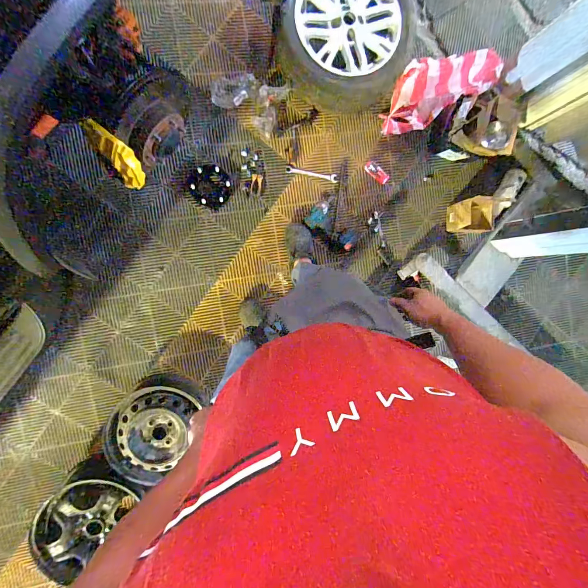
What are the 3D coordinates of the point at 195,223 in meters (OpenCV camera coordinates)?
(-0.407, -0.294, 1.363)

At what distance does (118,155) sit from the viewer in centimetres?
90.2

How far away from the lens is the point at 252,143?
4.641 ft

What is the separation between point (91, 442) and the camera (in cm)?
137.7

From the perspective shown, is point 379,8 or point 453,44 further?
point 453,44

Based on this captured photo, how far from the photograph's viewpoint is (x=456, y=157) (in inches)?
56.56

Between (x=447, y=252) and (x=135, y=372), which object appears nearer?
(x=135, y=372)

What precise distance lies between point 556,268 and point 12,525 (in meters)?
2.678

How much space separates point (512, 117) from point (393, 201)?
531mm

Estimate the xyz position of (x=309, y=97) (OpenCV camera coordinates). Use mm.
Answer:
(64, -830, 1390)

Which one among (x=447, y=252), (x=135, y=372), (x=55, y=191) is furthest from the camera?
(x=447, y=252)

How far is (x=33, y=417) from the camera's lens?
1.320m

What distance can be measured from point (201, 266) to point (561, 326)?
171.2cm

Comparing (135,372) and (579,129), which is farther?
(579,129)

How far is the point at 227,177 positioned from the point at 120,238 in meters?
0.498

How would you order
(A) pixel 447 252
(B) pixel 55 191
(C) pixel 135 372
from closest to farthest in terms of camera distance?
(B) pixel 55 191
(C) pixel 135 372
(A) pixel 447 252

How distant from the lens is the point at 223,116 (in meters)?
1.394

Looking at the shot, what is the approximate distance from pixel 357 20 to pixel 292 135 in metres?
0.480

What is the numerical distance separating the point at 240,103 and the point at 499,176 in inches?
47.59

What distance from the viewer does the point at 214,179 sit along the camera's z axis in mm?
1359

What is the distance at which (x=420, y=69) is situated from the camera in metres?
1.315

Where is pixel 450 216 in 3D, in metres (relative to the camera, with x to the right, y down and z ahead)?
(0.709, -0.350, 1.497)

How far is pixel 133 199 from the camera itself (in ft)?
4.306
